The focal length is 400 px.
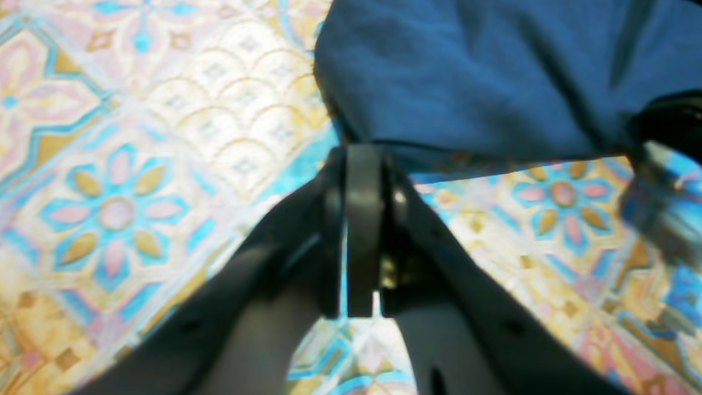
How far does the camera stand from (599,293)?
0.217 metres

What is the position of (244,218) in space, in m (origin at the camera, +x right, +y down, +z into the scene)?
(-0.055, 0.011, 0.209)

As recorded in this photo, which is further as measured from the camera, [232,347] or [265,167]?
[265,167]

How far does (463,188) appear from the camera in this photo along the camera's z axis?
0.754 ft

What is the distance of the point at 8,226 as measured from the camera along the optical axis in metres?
0.196

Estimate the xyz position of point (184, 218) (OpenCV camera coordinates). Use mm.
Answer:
(-84, 11, 206)

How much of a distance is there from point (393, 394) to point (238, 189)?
12.8 centimetres

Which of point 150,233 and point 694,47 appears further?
point 694,47

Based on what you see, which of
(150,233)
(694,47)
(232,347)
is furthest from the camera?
(694,47)

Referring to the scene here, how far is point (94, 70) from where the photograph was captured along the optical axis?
228 mm

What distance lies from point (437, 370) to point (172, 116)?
0.660ft

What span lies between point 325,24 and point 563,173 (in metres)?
0.168

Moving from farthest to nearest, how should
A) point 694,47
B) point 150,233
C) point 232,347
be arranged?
point 694,47 → point 150,233 → point 232,347

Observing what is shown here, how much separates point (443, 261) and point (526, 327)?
0.018m

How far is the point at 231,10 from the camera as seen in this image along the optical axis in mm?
251

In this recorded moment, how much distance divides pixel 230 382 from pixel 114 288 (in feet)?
0.526

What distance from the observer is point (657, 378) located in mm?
206

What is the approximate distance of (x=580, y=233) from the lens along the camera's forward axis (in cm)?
22.8

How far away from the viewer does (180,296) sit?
0.194 m

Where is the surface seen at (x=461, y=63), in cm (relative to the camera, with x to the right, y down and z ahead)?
(6.3, -7.6, 22.7)

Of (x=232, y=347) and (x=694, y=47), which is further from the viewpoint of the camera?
(x=694, y=47)

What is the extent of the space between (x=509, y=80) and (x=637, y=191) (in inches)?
4.16

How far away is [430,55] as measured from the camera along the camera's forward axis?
0.737ft
